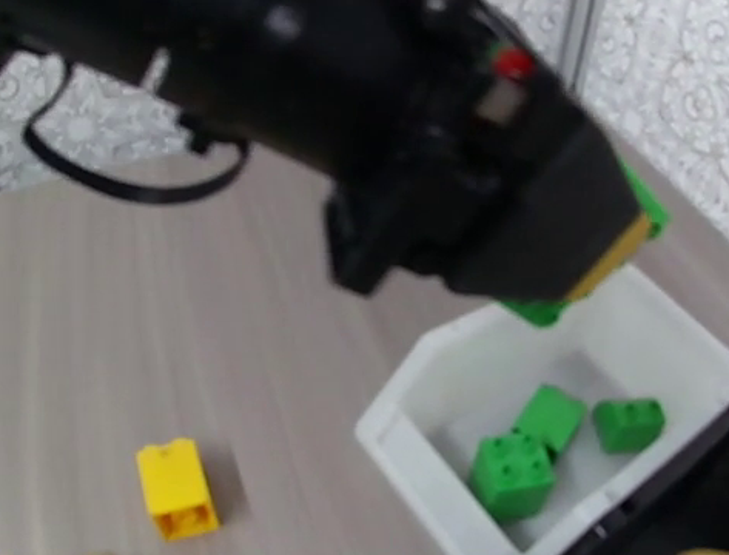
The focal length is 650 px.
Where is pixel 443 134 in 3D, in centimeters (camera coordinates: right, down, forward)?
(1.6, -3.0, 13.1)

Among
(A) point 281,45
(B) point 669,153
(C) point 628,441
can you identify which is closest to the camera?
(A) point 281,45

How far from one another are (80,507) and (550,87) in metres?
0.317

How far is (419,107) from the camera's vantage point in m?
0.141

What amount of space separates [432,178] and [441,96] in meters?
0.020

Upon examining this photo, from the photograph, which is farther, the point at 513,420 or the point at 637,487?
the point at 513,420

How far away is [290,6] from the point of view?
12.6 centimetres

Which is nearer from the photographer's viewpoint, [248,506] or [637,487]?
[637,487]

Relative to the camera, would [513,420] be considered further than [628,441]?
Yes

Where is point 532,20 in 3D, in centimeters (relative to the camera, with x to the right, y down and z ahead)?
(18.6, -29.2, 67.3)

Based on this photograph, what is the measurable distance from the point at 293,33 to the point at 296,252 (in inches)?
13.75

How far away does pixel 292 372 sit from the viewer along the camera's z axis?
0.393 m

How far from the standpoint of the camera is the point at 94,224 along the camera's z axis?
49.1 centimetres

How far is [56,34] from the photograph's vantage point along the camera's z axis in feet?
0.408

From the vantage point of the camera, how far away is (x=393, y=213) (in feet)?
0.450

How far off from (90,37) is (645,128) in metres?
0.638

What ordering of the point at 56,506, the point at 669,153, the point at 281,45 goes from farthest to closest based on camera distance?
the point at 669,153 > the point at 56,506 > the point at 281,45

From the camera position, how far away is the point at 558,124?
5.91 inches

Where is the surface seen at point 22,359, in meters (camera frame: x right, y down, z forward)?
(-0.232, 0.054, 0.385)

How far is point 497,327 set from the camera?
0.330 metres

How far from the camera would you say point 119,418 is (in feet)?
1.179

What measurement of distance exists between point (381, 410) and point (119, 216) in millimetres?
296

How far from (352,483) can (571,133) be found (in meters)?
0.245
